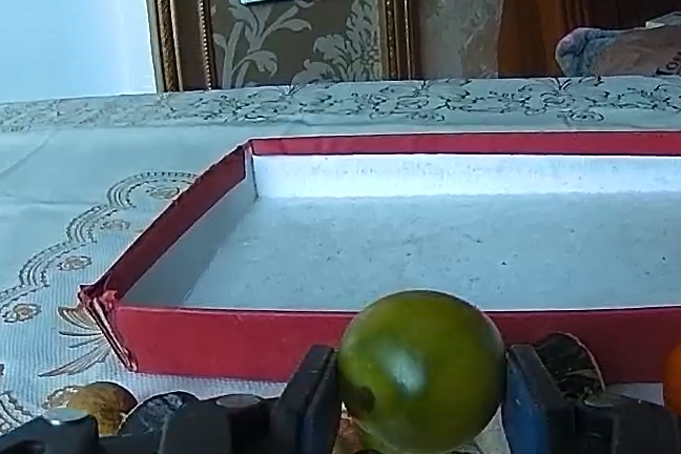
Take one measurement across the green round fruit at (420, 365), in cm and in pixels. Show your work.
Actual span ≈ 3.2 cm
Endpoints: (387, 295), (460, 448)
Span in pixels = √((460 - 387)² + (448 - 295)²) = 170 px
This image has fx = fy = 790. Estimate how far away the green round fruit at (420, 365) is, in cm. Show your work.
Depth = focal length × actual span / span in pixels = 790 × 3.2 / 170 = 14.9 cm
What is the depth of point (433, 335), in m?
0.14
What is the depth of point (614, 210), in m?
0.41
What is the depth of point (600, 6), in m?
1.34
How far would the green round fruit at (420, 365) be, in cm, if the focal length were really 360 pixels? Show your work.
Depth = focal length × actual span / span in pixels = 360 × 3.2 / 170 = 6.8 cm
